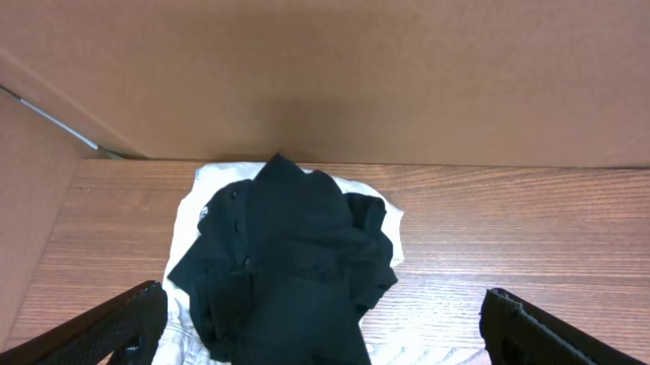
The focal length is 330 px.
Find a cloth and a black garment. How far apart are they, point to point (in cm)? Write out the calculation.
Cloth: at (181, 349), depth ≈ 32.9 cm
Black garment: at (282, 273), depth ≈ 31.3 cm
Gap across the image ≈ 13.3 cm
Depth gap = 32.9 − 31.3 = 1.6 cm
Straight-line distance = √(gap across the image² + depth gap²) = √(13.3² + 1.6²) = 13.4 cm
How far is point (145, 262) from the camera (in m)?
0.47
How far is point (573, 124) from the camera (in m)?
0.38
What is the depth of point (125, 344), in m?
0.08
